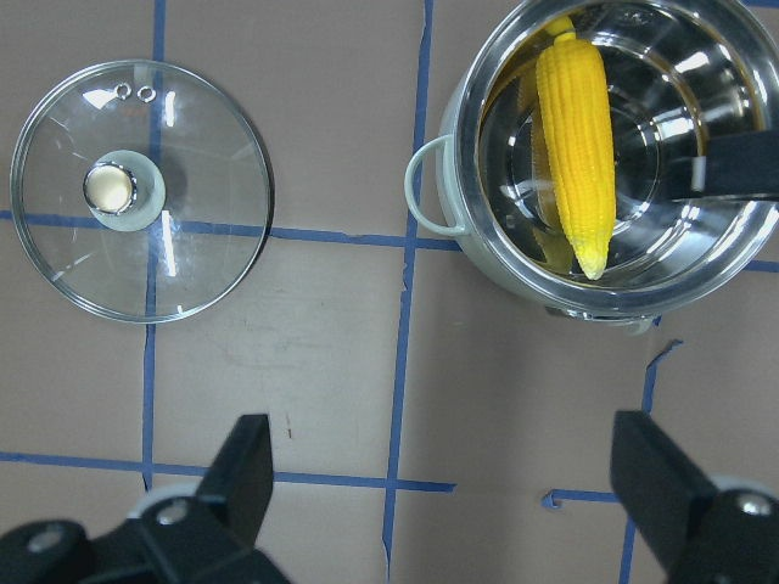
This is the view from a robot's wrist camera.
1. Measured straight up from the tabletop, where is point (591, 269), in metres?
approximately 0.081 m
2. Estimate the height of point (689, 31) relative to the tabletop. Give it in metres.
approximately 0.111 m
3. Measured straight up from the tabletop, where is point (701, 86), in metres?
approximately 0.086 m
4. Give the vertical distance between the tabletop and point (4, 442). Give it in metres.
approximately 0.000 m
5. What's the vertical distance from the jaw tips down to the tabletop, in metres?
approximately 0.374 m
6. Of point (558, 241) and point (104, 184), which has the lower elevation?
point (558, 241)
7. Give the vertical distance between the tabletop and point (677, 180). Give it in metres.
approximately 0.062 m
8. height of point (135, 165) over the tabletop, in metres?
approximately 0.045 m
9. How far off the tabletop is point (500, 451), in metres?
approximately 0.000 m
